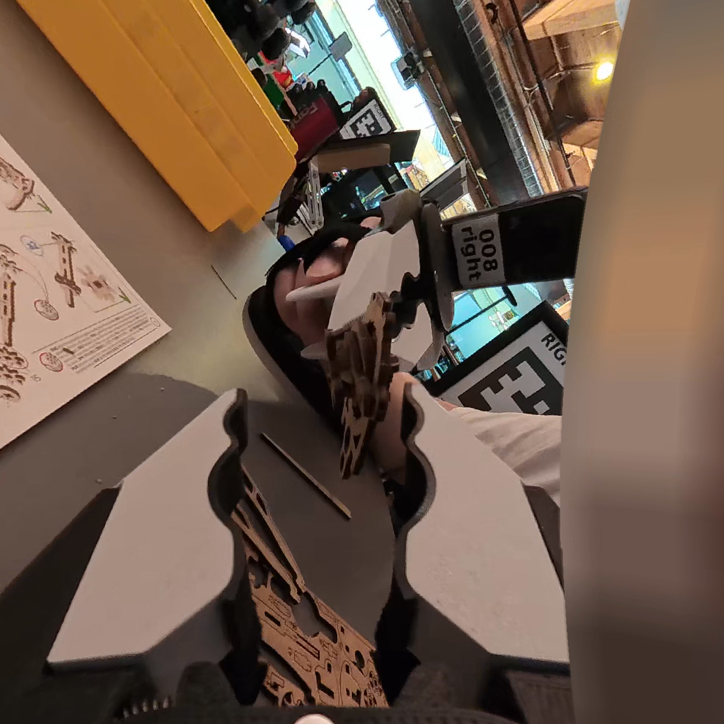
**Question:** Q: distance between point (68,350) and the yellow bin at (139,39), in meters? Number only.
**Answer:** 0.298

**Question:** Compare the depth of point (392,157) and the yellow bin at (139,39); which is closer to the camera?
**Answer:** yellow bin at (139,39)

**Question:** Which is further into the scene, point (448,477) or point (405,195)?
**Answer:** point (405,195)

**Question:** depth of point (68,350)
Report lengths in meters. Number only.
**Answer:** 0.177

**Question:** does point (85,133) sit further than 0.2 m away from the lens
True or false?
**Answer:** true

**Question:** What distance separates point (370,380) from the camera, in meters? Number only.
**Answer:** 0.140

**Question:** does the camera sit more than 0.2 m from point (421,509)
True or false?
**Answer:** false

